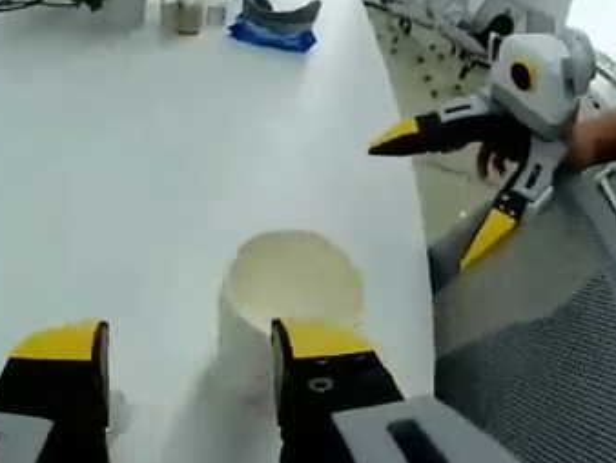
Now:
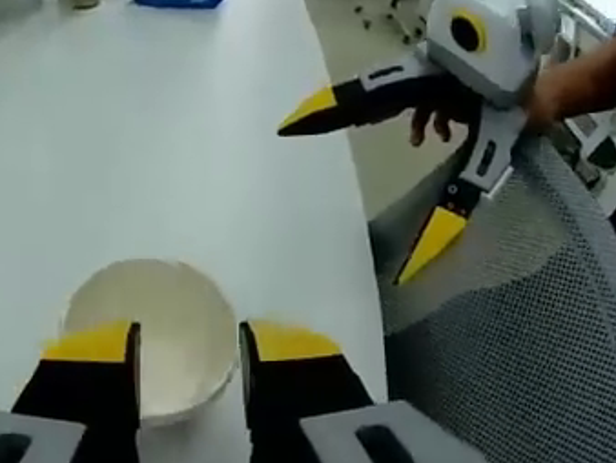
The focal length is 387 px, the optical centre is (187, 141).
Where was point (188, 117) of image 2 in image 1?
[277, 140]
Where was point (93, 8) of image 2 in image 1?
[193, 35]
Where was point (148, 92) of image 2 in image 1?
[242, 114]
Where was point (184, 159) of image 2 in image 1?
[273, 174]
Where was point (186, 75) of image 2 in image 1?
[277, 106]
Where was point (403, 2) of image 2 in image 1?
[471, 74]
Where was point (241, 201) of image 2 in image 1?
[319, 215]
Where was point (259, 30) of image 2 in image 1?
[342, 77]
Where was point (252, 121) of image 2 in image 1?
[332, 152]
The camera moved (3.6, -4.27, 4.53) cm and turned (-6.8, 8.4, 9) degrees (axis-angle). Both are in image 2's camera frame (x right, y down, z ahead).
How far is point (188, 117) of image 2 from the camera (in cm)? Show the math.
In image 1: (277, 140)
Lens distortion: small
Corrected for the turn = (277, 140) rotated by (6.8, -8.4, -9) degrees = (215, 85)
Shift in y = 85 - 117 = -32 px
Pixels from centre = 85 - 141 = -56 px
Depth = (focal length · move down - pixels from centre · move ahead) / shift = (387 · (-4.27) - (-56) · 4.53) / (-32) = (-1652.49 - (-253.68)) / (-32) = -1398.81 / (-32) = 43.7 cm
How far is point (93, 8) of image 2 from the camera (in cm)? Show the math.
In image 1: (193, 35)
Lens distortion: too large to triangulate
Depth by eye ≈ 67.6 cm
